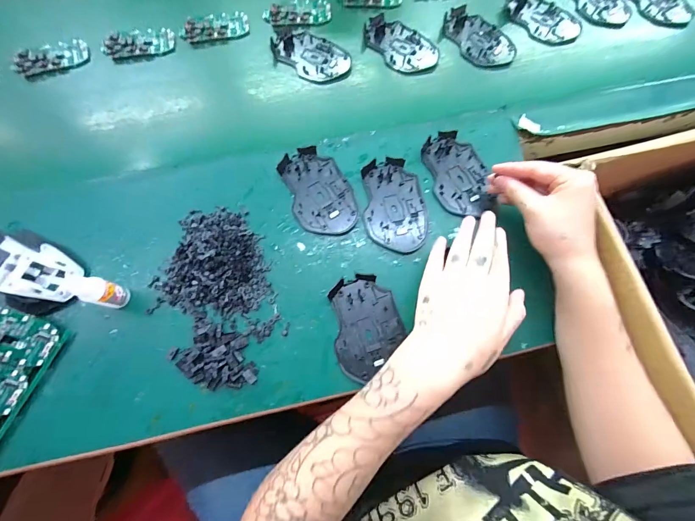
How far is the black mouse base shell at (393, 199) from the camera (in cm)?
38.9
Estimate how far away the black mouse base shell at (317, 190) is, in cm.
39.4
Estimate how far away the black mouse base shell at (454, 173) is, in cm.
40.3
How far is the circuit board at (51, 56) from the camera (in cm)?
45.6
